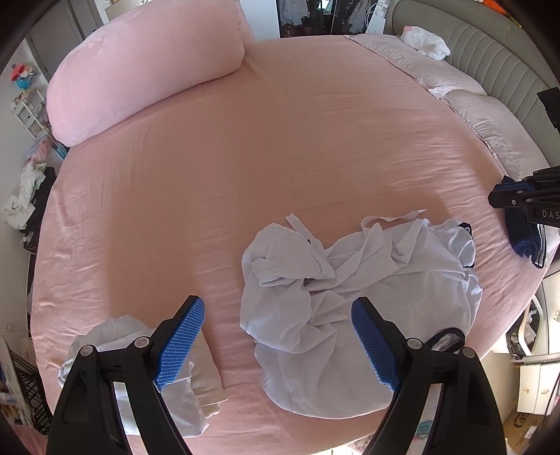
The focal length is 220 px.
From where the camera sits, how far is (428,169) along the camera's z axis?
34.6 centimetres

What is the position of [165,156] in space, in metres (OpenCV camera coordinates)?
(-0.253, -0.188, 0.419)

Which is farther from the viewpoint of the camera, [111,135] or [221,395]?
[111,135]

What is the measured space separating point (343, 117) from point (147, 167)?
0.465 meters

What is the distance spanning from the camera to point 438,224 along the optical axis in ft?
0.969

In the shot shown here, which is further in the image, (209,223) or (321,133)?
(321,133)

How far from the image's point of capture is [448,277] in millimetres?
251

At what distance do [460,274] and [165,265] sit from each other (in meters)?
0.474

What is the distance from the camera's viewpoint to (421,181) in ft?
1.090

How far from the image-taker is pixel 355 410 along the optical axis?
0.183 meters

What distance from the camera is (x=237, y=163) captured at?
1.259 feet

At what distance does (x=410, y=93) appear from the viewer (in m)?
0.479

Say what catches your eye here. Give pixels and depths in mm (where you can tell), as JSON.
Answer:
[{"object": "pink bed sheet", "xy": [263, 158], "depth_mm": 382}, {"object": "floor", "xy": [499, 379]}, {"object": "pink bolster", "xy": [147, 70]}, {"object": "grey headboard", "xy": [490, 46]}, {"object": "crumpled white garment", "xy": [350, 280], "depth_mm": 275}]

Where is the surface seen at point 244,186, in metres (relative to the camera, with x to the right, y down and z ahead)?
(-0.056, -0.091, 0.360)

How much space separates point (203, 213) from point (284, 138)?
0.719 ft

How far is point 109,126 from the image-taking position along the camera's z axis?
518 mm

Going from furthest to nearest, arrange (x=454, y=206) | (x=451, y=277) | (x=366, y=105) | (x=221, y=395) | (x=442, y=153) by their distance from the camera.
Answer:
(x=366, y=105)
(x=442, y=153)
(x=454, y=206)
(x=451, y=277)
(x=221, y=395)

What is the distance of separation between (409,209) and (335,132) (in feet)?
0.711
